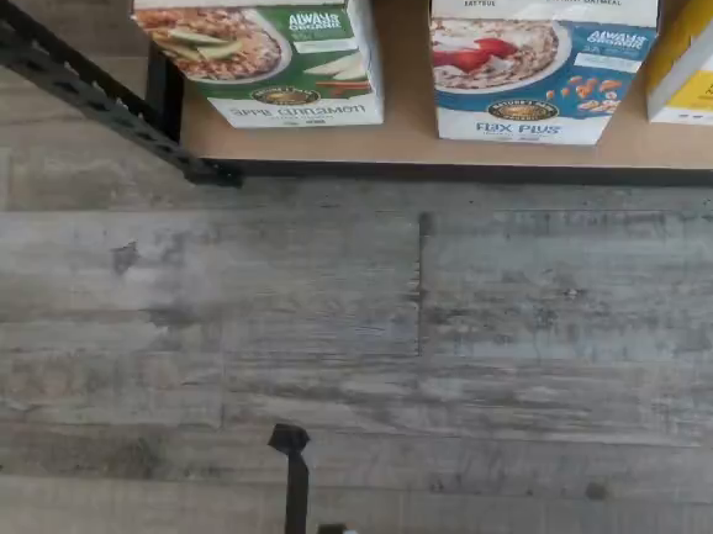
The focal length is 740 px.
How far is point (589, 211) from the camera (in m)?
0.669
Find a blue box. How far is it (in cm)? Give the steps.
Position in the image: (543, 42)
Edge pixels: (429, 43), (653, 43)
Apparent span = 653 - 429 = 224 px
Real span: about 12.4 cm
Depth = focal length * real span / apparent span = 740 * 12.4 / 224 = 41.0 cm
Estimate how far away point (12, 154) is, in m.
0.727
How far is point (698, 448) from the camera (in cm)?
63.6
